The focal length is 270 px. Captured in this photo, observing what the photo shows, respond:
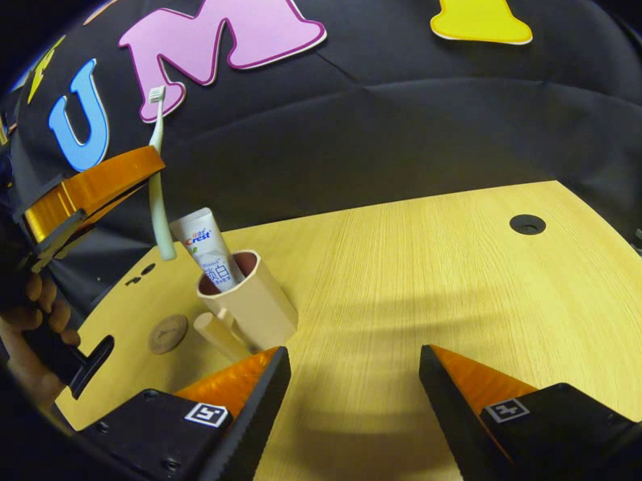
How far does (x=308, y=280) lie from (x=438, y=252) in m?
0.172

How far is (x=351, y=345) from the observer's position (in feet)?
0.743

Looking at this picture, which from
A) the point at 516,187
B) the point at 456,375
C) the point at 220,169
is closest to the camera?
the point at 456,375

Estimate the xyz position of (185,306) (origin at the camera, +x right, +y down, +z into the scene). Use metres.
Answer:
(-0.234, 0.126, 0.388)

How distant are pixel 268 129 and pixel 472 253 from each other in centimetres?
35.6

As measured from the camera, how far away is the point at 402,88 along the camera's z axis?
0.947 ft

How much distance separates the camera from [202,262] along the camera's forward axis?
21.7cm

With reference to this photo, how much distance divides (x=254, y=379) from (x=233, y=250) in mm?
424

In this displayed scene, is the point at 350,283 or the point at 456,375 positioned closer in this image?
the point at 456,375

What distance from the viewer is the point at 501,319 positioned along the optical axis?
0.587 ft

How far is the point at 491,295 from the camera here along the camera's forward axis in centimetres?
20.5

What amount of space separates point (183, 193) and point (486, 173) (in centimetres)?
60.0

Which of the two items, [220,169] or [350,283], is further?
[220,169]

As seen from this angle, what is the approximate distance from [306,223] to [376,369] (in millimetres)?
346

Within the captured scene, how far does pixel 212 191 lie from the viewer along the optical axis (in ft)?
1.623

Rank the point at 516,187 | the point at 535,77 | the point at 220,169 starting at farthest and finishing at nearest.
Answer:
the point at 220,169 > the point at 516,187 > the point at 535,77

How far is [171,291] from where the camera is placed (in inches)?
17.61

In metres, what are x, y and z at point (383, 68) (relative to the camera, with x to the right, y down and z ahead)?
(0.076, -0.267, 0.272)

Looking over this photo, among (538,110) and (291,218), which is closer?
(538,110)

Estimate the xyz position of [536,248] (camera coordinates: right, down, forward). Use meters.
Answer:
(0.245, 0.013, 0.222)

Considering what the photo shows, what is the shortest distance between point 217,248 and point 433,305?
0.211 meters

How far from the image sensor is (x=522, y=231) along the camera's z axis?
25.6 cm

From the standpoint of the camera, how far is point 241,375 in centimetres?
11.0
